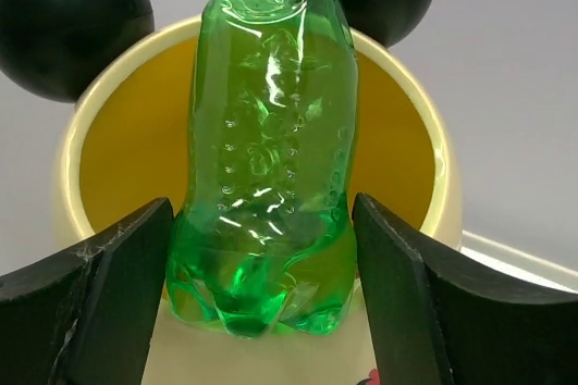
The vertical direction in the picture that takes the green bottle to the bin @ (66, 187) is down.
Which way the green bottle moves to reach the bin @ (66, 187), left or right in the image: left.
